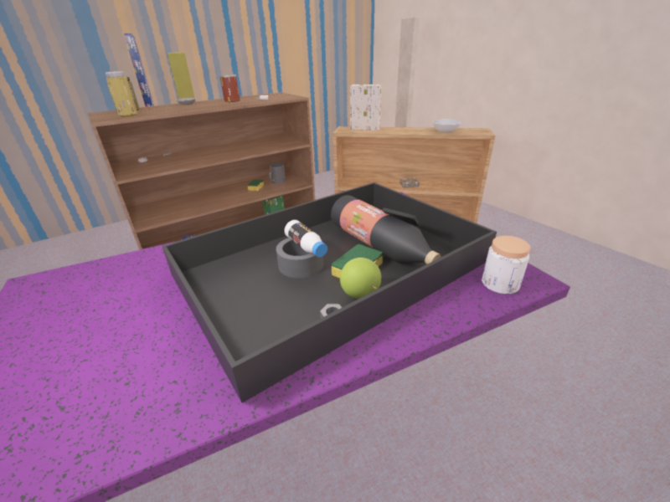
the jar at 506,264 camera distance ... 0.64 m
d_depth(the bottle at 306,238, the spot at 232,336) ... 0.12 m
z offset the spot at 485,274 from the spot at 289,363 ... 0.17 m
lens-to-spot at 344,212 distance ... 0.85 m
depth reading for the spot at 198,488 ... 1.19 m
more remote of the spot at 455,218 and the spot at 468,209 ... The spot at 468,209
